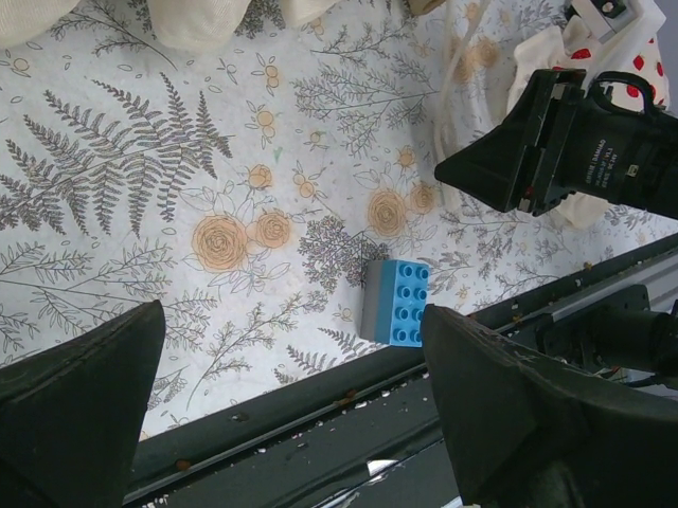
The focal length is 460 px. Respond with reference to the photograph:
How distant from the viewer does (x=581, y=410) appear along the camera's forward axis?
0.07 metres

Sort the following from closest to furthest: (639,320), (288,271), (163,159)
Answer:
(163,159) < (288,271) < (639,320)

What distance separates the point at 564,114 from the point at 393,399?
247 mm

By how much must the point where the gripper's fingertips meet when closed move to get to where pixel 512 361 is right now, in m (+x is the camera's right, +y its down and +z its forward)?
(0.051, 0.002, -0.052)

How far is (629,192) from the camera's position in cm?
30.5

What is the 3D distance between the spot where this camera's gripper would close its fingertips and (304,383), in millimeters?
213

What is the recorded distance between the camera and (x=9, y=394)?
2.73 inches

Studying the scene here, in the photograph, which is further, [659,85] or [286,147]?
[659,85]

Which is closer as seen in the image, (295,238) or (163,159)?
(163,159)

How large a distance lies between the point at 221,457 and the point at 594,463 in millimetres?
294

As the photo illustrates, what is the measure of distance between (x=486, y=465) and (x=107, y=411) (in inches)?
3.43

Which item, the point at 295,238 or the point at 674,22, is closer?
the point at 295,238

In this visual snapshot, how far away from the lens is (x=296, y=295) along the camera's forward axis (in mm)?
342

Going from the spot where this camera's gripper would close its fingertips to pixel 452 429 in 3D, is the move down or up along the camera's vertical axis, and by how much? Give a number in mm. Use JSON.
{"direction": "down", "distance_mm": 26}

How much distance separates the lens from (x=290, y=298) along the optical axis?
0.34 m

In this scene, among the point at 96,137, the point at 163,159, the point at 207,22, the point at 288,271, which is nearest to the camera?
the point at 207,22

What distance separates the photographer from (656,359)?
45.2cm

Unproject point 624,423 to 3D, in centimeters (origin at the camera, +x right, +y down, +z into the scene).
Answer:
(3.6, 2.2, 6.1)

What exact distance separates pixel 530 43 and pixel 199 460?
462 millimetres

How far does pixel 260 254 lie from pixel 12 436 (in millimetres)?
262

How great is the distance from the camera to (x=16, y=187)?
248 mm

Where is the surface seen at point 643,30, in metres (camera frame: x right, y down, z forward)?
(0.193, -0.143, 0.308)

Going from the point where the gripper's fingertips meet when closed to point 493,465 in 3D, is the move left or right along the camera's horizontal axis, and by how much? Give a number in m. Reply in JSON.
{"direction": "right", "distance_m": 0.048}

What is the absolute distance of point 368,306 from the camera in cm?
36.9

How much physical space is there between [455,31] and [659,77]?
0.755ft

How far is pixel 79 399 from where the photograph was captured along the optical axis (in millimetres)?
89

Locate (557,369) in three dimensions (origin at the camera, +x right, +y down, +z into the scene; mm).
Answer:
(43, 23, 94)
